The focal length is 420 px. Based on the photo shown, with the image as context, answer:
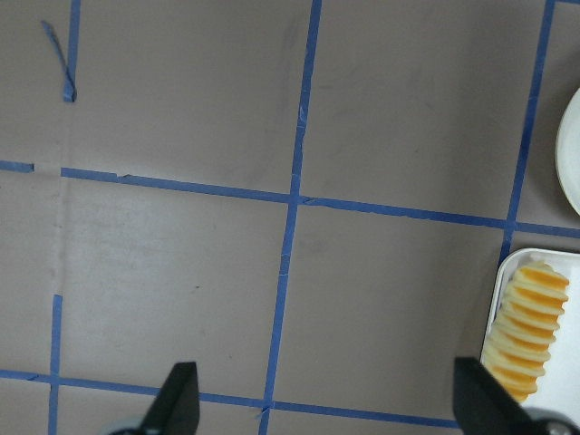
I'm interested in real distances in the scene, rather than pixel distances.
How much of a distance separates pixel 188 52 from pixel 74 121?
14.0 centimetres

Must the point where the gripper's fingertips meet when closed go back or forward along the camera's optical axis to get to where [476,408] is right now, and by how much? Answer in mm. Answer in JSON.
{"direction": "back", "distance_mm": 32}

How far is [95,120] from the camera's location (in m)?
0.439

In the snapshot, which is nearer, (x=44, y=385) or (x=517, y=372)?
(x=517, y=372)

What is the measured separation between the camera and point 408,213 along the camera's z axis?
45.4cm

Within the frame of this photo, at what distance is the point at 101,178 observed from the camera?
1.467ft

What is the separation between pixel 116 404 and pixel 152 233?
0.208m

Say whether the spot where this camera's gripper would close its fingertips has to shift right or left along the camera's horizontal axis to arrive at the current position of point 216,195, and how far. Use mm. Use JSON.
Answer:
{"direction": "left", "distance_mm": 96}

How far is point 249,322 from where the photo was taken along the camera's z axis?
0.470 meters

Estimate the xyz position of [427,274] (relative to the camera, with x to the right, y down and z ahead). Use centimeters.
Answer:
(14.6, 6.6, 46.4)

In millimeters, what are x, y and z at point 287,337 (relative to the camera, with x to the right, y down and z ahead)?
(-9, 139, 473)

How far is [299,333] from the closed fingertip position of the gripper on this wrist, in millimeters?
321

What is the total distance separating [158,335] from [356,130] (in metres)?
0.315

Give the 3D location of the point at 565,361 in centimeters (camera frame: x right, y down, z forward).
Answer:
(30.9, 16.8, 47.6)

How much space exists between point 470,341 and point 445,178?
189mm

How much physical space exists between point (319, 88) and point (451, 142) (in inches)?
5.96

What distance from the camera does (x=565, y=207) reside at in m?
0.454

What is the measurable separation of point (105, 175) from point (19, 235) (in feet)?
0.387

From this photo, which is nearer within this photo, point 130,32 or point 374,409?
point 130,32

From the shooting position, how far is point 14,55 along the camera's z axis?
42.9 cm

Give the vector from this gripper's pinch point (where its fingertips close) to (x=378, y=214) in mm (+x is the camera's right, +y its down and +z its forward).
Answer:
(79, -60, 295)

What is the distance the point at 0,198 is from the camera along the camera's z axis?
44.9cm

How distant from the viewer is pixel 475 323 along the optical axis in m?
0.472

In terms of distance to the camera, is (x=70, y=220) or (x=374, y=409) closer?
(x=70, y=220)

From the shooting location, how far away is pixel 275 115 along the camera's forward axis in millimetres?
439
